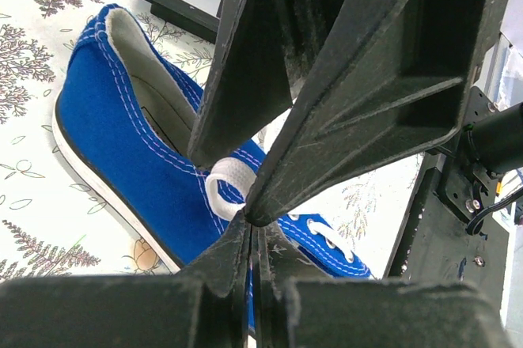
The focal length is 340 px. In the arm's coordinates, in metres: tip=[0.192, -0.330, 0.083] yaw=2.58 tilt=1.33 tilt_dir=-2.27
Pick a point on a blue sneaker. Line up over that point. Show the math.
Blue sneaker: pixel (130, 96)
Where the gripper would land: (256, 217)
Error right in the picture ≈ -0.059 m
Error up in the picture ≈ 0.051 m
Picture right, in the arm's axes = (cos(yaw), sin(yaw)) = (cos(2.58), sin(2.58)) = (-0.846, 0.533)
Picture up, in the arm's axes = (-sin(yaw), cos(yaw)) = (-0.533, -0.846)
Move = error right × picture right + error up × picture up = -0.059 × (-0.846, 0.533) + 0.051 × (-0.533, -0.846) = (0.023, -0.075) m
New position = tip + move = (0.192, -0.330) + (0.023, -0.075) = (0.215, -0.405) m
Distance to move = √(0.023² + (-0.075)²) = 0.078 m
Lined up to begin with (within 0.02 m)? 0.078 ≥ 0.02, so no
